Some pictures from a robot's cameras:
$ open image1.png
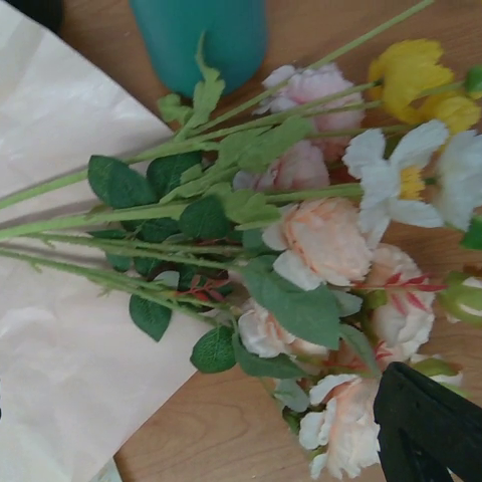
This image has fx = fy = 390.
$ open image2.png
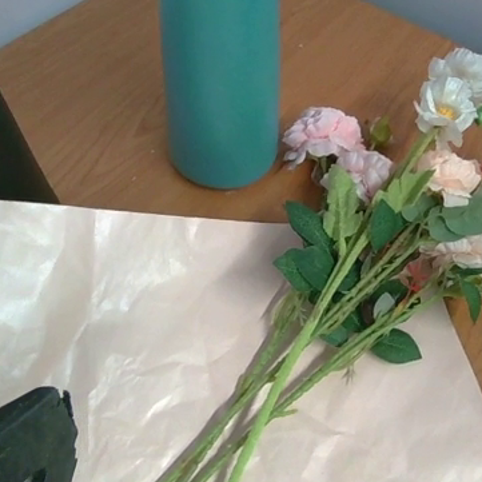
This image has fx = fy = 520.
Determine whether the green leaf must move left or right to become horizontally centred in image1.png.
right
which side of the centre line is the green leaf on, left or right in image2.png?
right
